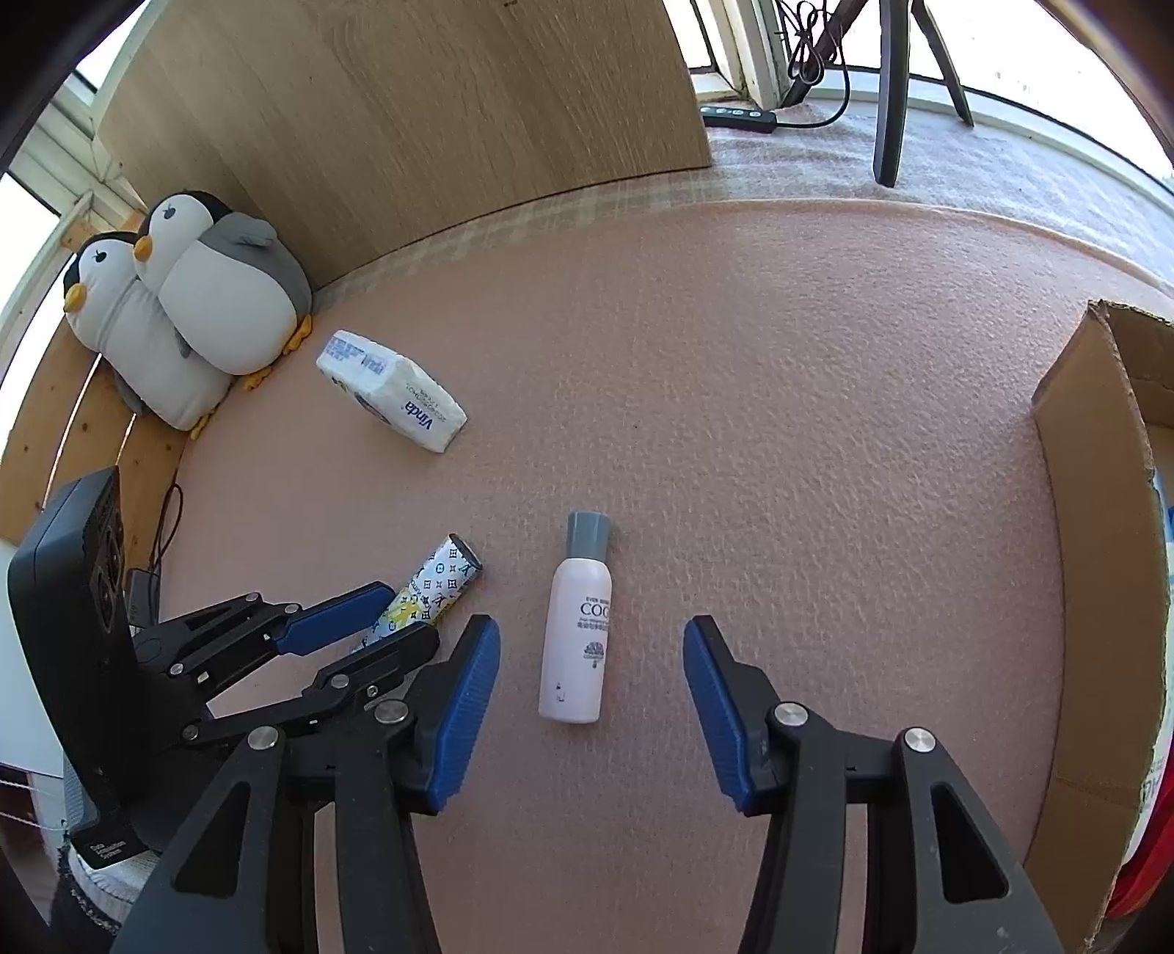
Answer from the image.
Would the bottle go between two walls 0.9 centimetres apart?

nope

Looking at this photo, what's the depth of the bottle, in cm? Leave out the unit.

14.1

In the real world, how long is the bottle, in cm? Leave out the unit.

7.1

